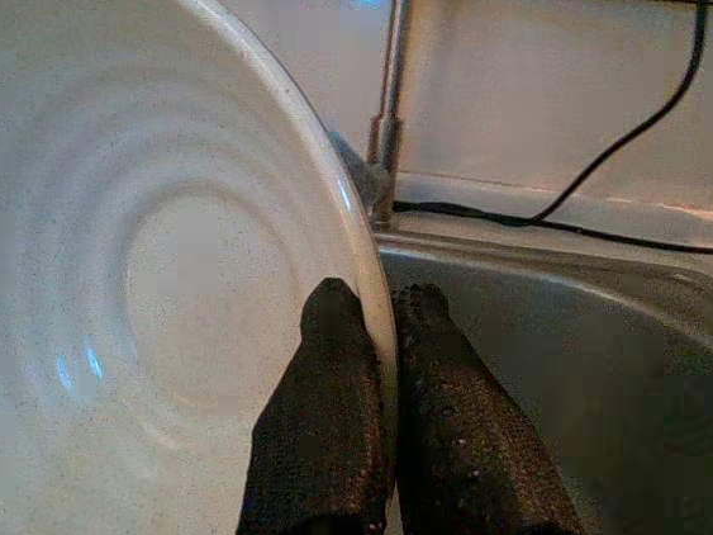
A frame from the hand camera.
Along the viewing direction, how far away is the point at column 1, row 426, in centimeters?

15.6 cm

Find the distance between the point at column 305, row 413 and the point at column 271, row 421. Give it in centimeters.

0.5 cm

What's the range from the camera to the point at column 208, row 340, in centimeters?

14.5 cm

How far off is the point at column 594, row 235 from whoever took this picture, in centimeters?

46.6 cm

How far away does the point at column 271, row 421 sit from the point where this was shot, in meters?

0.064 m

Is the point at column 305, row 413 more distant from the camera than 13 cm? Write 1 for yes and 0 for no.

0

